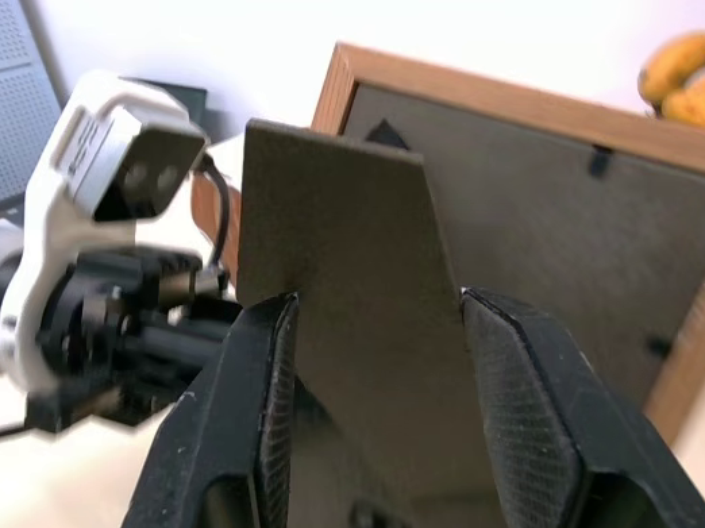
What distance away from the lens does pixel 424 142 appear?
16.5 centimetres

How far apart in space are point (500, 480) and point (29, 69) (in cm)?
137.0

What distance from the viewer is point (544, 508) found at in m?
0.065

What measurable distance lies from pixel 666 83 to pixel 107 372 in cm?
47.7

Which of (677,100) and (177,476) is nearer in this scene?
(177,476)

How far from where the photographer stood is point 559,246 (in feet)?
0.515

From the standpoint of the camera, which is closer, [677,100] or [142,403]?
[142,403]

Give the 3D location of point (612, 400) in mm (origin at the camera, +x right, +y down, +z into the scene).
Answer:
(32, 17, 66)

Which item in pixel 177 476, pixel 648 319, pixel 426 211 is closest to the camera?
pixel 177 476

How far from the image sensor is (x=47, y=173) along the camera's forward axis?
17.2 cm

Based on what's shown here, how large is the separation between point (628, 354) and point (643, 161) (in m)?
0.055

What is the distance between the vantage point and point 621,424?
0.063 metres

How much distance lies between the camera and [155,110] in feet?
0.599

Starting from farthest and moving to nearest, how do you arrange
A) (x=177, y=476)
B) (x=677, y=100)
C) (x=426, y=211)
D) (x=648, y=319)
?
(x=677, y=100)
(x=648, y=319)
(x=426, y=211)
(x=177, y=476)

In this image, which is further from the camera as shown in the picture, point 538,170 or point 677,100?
point 677,100

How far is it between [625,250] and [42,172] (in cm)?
18.4

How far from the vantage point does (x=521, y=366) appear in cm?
7.3

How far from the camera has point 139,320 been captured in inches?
7.08

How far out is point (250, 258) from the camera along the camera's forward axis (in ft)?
0.363

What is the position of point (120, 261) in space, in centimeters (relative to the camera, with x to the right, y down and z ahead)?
(-8.1, -0.1, 18.1)

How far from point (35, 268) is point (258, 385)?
0.146 m

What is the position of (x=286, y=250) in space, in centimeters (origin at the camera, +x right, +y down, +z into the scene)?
(-1.3, -0.3, 10.8)

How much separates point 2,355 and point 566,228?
18.9cm
